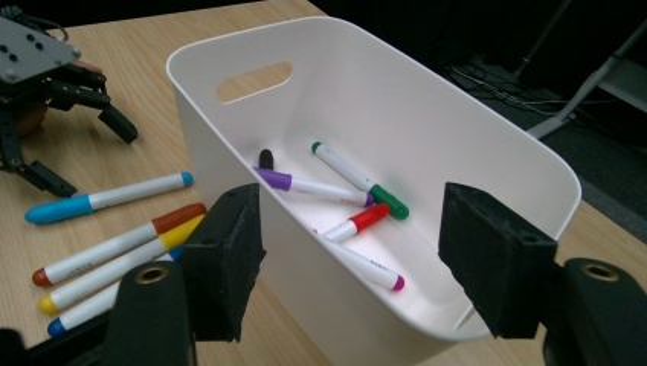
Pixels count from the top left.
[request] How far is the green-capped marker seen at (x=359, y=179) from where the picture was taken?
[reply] 36.0 cm
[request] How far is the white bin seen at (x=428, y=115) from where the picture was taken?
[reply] 29.2 cm
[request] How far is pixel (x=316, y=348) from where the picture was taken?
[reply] 26.2 cm
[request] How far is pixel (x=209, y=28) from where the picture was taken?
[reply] 54.6 cm
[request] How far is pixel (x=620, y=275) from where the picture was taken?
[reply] 5.9 cm
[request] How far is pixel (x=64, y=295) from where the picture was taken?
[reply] 24.3 cm
